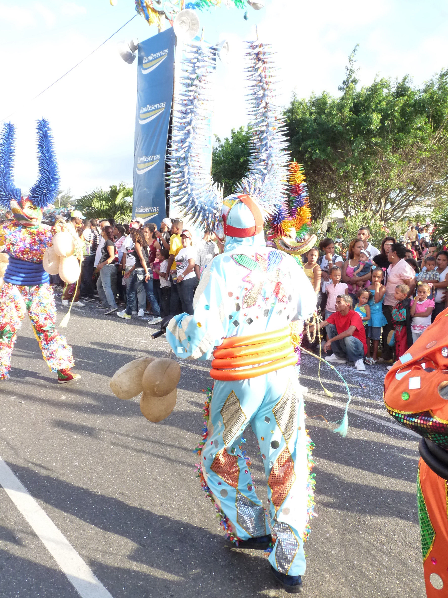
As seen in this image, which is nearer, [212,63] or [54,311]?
[212,63]

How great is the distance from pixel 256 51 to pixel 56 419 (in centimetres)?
329

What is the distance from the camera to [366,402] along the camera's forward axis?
4.78m

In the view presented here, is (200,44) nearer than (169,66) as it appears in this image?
Yes

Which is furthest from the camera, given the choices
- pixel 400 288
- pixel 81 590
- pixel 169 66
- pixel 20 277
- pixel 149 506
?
pixel 169 66

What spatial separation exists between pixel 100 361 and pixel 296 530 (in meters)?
4.13

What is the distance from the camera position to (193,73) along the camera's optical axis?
2.23 meters

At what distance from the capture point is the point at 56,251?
164 inches

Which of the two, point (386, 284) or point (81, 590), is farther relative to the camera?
point (386, 284)

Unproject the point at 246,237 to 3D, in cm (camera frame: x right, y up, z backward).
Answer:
(11, 30, -219)

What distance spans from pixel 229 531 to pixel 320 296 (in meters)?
4.87

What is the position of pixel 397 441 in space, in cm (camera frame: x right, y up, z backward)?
(148, -121, -390)

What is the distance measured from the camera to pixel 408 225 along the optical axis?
483 inches

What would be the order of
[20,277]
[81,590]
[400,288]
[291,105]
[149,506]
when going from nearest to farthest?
[81,590] < [149,506] < [20,277] < [400,288] < [291,105]

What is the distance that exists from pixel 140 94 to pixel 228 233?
38.1 feet

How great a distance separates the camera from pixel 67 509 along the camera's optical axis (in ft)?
8.97

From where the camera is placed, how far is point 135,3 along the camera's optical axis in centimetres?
1216

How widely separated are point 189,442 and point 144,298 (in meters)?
5.54

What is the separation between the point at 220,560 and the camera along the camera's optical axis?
2.33 m

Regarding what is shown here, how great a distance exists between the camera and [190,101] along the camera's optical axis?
2.24 m

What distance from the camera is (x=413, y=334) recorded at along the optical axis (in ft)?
19.3

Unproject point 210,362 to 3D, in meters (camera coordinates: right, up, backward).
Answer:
(-0.18, -0.85, -6.04)

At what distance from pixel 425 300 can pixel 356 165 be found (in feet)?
41.9
